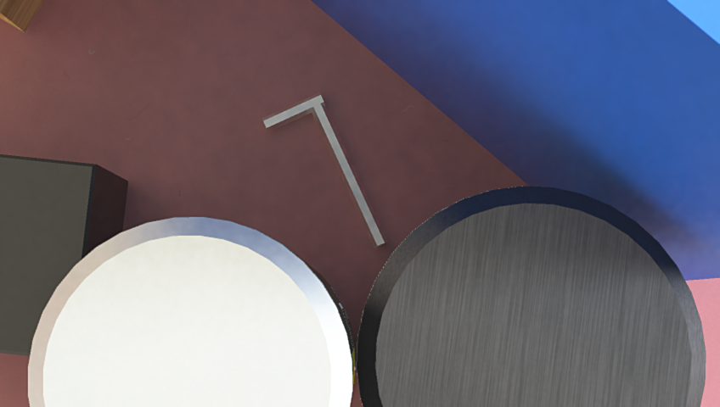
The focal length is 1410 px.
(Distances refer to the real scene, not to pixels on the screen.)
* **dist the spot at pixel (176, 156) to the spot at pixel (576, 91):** 169 millimeters
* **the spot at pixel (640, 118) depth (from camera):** 251 millimeters
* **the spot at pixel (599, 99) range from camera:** 261 millimeters
